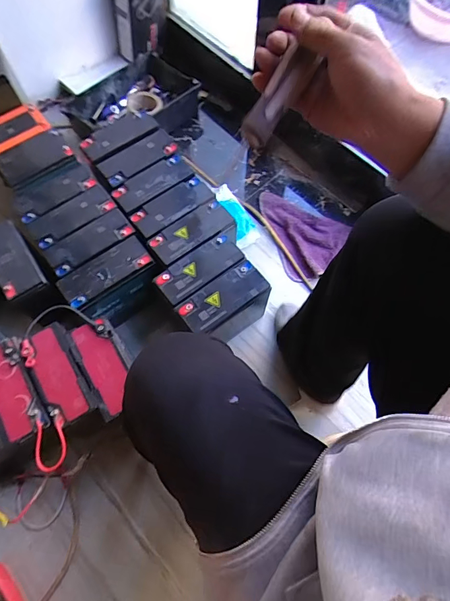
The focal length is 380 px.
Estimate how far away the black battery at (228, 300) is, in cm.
78.3
